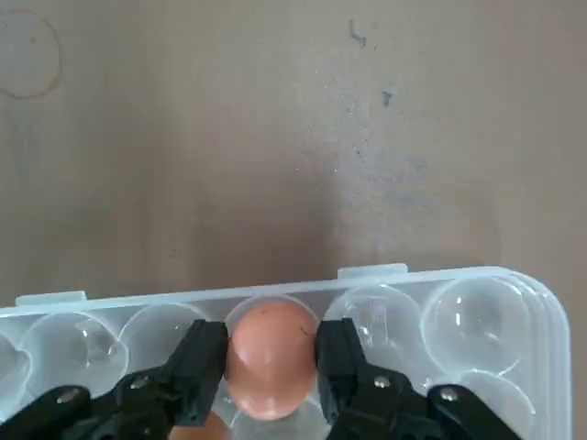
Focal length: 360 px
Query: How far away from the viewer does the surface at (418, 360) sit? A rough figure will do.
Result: The depth is 17 cm.
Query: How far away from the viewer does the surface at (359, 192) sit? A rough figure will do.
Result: The depth is 19 cm.
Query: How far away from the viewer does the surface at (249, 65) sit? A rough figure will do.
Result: The depth is 18 cm.
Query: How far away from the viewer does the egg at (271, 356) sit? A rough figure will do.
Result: The depth is 12 cm.
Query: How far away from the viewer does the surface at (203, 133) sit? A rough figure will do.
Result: The depth is 18 cm.
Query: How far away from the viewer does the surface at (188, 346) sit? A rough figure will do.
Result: The depth is 11 cm.
